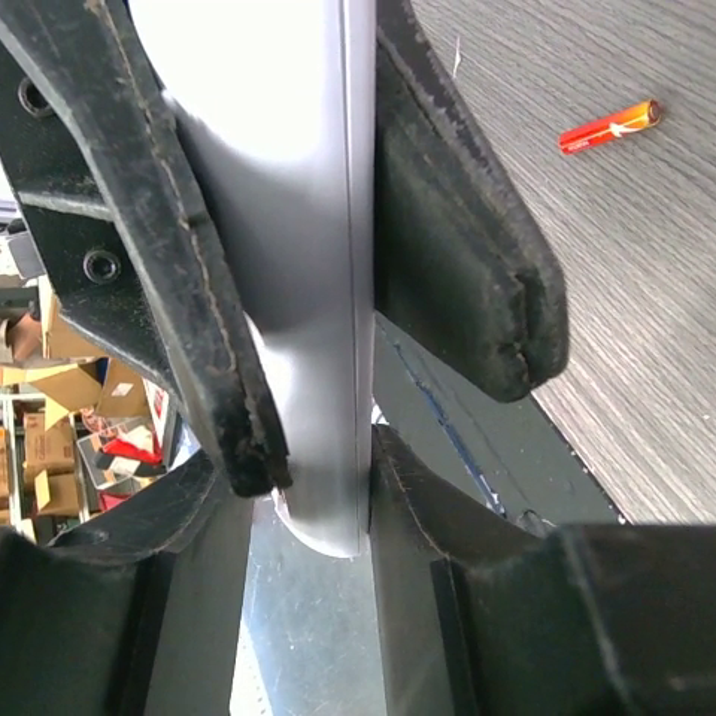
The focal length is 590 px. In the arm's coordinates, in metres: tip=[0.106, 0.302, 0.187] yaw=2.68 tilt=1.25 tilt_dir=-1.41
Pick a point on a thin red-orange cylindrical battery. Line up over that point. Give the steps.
Thin red-orange cylindrical battery: pixel (642, 115)
Spot straight below the gripper: (680, 407)
Gap right in the image ≈ -0.007 m
Gap up in the image ≈ 0.118 m
Image right, in the arm's axes = (cos(yaw), sin(yaw)) = (cos(2.68), sin(2.68)) = (-0.895, 0.445)
Image up, in the arm's axes = (-sin(yaw), cos(yaw)) = (-0.445, -0.895)
Move = gap right × image right + gap up × image up = -0.007 × (-0.895, 0.445) + 0.118 × (-0.445, -0.895) = (-0.046, -0.109) m
New position = tip + move = (0.106, 0.302) + (-0.046, -0.109) = (0.060, 0.193) m
Distance to move = √((-0.046)² + (-0.109)²) = 0.118 m
Lined up before moving (within 0.02 m)? 0.118 ≥ 0.02, so no
